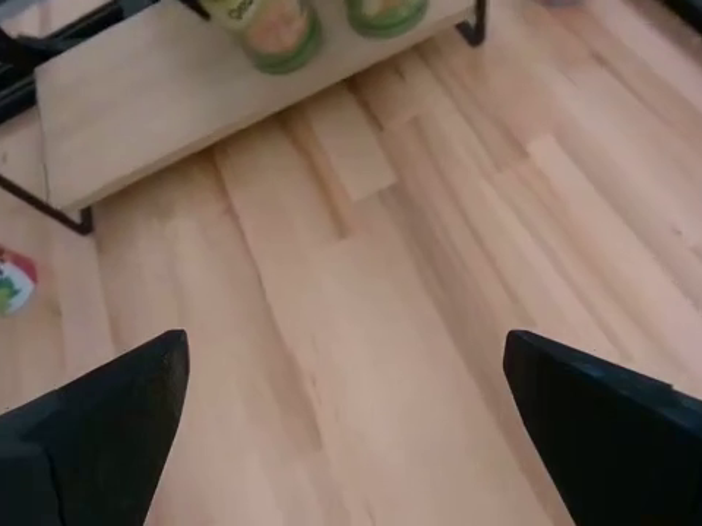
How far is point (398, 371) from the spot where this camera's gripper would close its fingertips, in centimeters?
23.5

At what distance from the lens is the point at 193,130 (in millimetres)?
396

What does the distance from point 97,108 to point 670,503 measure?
493 mm

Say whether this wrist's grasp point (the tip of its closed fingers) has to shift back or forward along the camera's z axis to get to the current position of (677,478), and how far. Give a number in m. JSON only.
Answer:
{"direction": "back", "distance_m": 0.042}

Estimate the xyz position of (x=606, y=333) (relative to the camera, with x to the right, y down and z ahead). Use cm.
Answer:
(16.4, 4.6, 32.1)

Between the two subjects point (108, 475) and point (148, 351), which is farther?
point (148, 351)

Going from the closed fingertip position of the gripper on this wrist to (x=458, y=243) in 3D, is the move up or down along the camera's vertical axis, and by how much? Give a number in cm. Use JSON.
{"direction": "up", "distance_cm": 3.4}

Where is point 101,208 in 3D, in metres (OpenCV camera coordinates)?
(-0.243, -0.054, 0.443)

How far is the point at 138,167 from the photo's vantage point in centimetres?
39.3

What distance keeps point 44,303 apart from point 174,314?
0.140 metres

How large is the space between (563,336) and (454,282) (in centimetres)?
7.9

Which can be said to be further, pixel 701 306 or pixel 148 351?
pixel 701 306

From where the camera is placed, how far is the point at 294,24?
14.36 inches

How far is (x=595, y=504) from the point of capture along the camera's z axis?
3.25 inches

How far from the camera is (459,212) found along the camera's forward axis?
0.372 m

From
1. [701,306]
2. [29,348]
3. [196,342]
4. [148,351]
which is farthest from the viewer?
[29,348]

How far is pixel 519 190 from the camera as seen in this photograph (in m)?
0.370

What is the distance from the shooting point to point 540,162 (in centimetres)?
37.5

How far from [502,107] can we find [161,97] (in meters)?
0.296

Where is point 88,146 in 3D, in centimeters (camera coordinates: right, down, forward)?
(-23.9, -10.6, 41.2)

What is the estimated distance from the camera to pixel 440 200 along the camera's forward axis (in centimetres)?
37.9

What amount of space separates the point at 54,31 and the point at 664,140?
632 millimetres

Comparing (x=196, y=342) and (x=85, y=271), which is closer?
(x=196, y=342)

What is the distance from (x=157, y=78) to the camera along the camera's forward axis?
0.429m

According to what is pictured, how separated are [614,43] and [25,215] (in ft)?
1.855

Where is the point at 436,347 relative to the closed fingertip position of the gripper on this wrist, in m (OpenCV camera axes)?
(0.058, 0.039, 0.228)

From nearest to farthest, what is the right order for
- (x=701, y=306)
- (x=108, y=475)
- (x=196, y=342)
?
(x=108, y=475), (x=701, y=306), (x=196, y=342)
